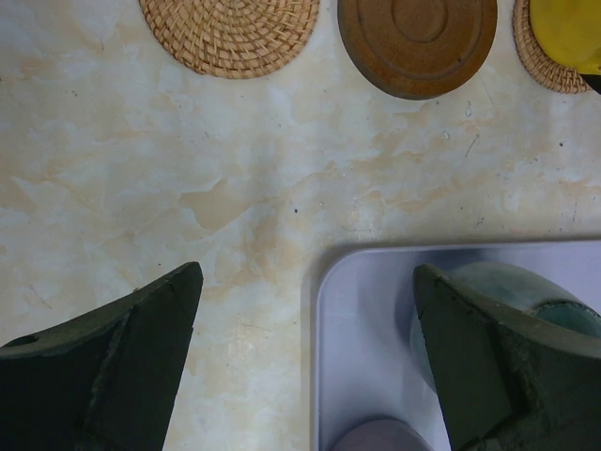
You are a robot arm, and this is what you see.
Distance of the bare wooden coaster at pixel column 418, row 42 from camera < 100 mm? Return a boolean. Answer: false
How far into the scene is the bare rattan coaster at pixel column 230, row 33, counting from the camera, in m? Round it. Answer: 0.22 m or so.
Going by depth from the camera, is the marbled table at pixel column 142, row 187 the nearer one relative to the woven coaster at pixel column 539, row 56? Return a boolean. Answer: true
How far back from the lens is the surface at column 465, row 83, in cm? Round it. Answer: I'd estimate 26 cm.
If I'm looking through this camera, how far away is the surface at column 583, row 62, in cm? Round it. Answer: About 24 cm from the camera.
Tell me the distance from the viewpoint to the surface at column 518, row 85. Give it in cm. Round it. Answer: Roughly 26 cm from the viewpoint.
